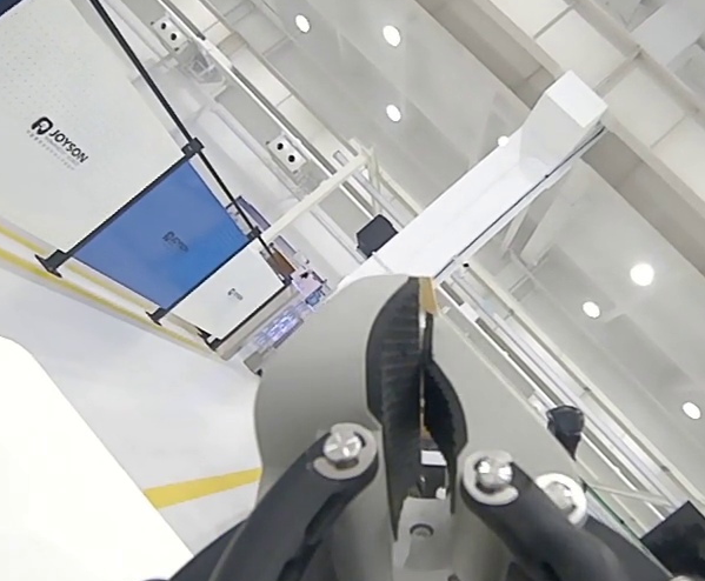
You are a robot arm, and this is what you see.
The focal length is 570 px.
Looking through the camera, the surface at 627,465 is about 19.8ft away.
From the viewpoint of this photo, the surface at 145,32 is 22.9ft away.
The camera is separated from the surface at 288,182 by 22.5ft.
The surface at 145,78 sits 10.0ft from the camera.
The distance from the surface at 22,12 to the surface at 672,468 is 22.4ft.
